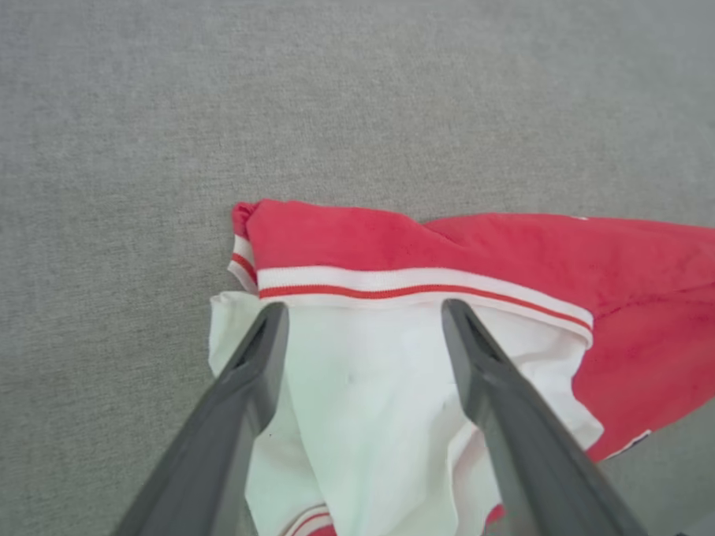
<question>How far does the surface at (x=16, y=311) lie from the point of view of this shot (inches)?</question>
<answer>6.2 in</answer>
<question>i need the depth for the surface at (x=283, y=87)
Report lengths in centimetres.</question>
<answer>21.6 cm</answer>
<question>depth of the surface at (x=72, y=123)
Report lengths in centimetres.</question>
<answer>18.3 cm</answer>
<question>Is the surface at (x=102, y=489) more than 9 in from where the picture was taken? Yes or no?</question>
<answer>no</answer>
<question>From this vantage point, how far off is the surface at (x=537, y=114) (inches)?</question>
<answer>10.2 in</answer>
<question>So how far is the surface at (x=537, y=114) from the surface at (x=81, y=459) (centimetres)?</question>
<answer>31.6 cm</answer>
